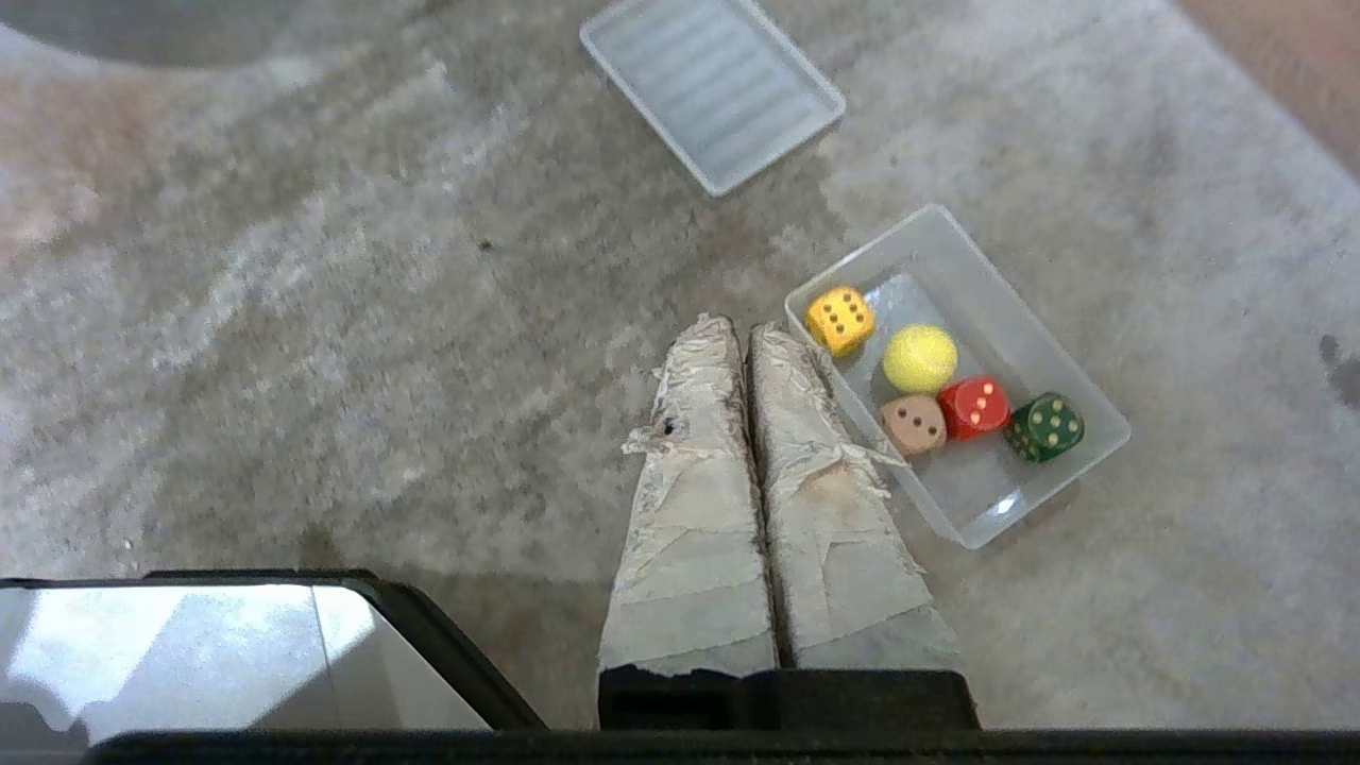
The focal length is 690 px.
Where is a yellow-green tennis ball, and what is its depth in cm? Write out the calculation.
Pixel: (922, 354)
Endpoints: (884, 357), (957, 360)
Apparent span = √((957 − 884)² + (360 − 357)²) = 73 px
Real span ≈ 6.3 cm
Distance from the camera = focal length × real span ÷ apparent span = 690 × 6.3 ÷ 73 = 59.5 cm
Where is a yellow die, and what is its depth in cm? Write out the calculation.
Pixel: (837, 315)
Endpoints: (819, 297), (863, 342)
Apparent span = √((863 − 819)² + (342 − 297)²) = 63 px
Real span ≈ 5.8 cm
Distance from the camera = focal length × real span ÷ apparent span = 690 × 5.8 ÷ 63 = 63.5 cm
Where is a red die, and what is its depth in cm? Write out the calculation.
Pixel: (974, 405)
Endpoints: (944, 416), (1005, 397)
Apparent span = √((1005 − 944)² + (416 − 397)²) = 64 px
Real span ≈ 5.6 cm
Distance from the camera = focal length × real span ÷ apparent span = 690 × 5.6 ÷ 64 = 60.4 cm
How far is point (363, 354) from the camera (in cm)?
70.5
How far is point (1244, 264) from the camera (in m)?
0.681
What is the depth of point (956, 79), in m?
0.749
